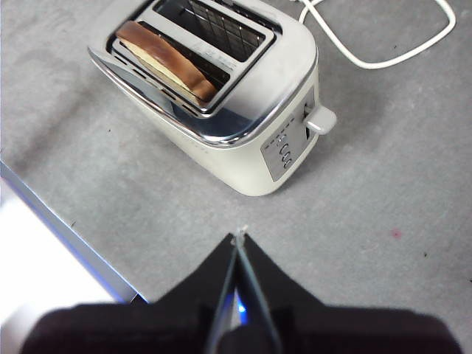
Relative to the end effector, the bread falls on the left.
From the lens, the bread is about 0.28 metres away.
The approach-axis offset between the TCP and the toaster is 0.17 metres.
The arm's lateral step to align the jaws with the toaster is 0.01 metres right.
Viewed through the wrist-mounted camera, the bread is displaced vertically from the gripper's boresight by 0.07 metres up.
